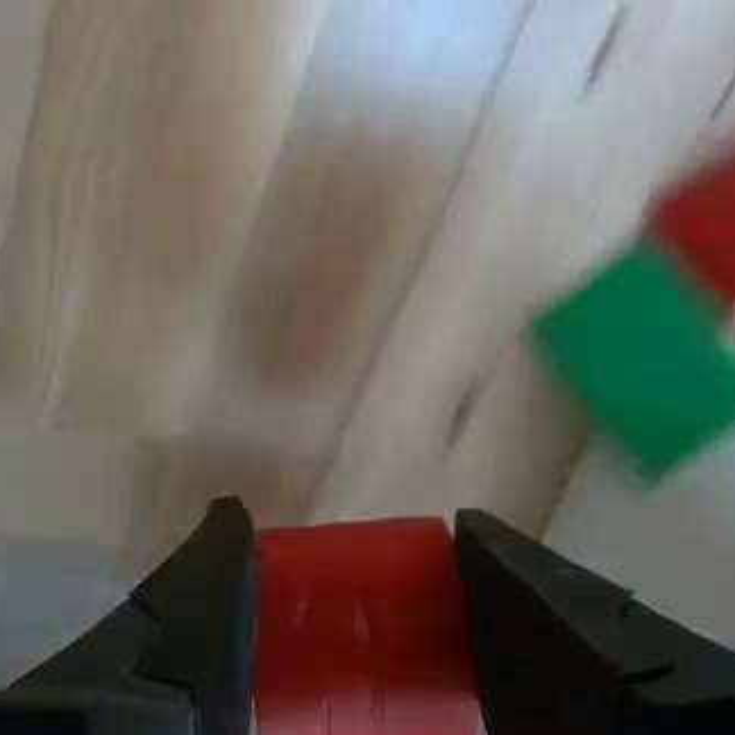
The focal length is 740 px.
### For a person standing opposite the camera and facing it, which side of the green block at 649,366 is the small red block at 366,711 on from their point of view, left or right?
Right

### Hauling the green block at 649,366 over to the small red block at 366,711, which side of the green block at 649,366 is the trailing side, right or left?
Right

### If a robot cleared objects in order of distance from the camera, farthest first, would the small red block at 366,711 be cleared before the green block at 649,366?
No

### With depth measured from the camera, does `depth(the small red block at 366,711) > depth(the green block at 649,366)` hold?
No

